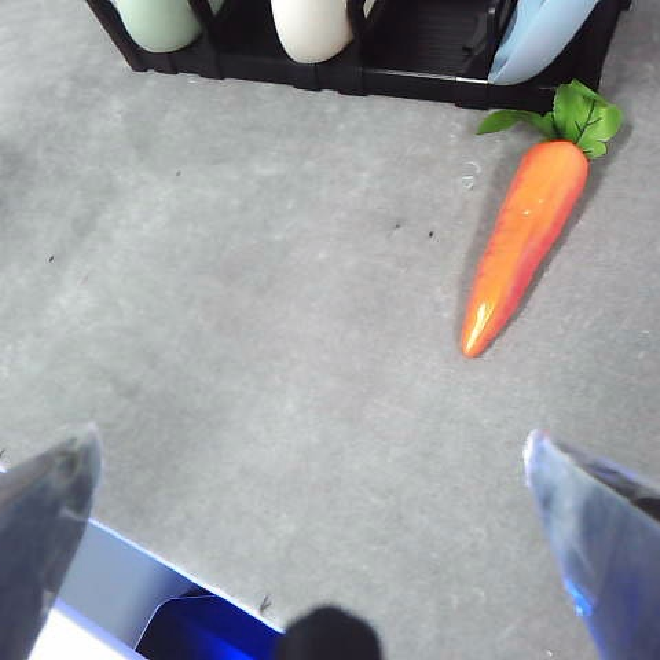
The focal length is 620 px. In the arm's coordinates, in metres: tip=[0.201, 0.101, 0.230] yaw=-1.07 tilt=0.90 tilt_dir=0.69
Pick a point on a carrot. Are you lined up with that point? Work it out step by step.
Carrot: pixel (527, 248)
Spot straight below the gripper: (416, 582)
Offset right in the picture ≈ 0.080 m
Offset up in the picture ≈ 0.172 m
Picture right, in the arm's axes = (cos(yaw), sin(yaw)) = (cos(-1.07), sin(-1.07)) = (0.480, -0.877)
Picture up, in the arm's axes = (-sin(yaw), cos(yaw)) = (0.877, 0.480)
Move = offset right × picture right + offset up × picture up = 0.080 × (0.480, -0.877) + 0.172 × (0.877, 0.480) = (0.189, 0.012) m
Target = tip + move = (0.201, 0.101) + (0.189, 0.012) = (0.390, 0.113) m
Distance to move = √(0.189² + 0.012²) = 0.189 m
Lined up (within 0.02 m)? 0.189 ≥ 0.02, so no
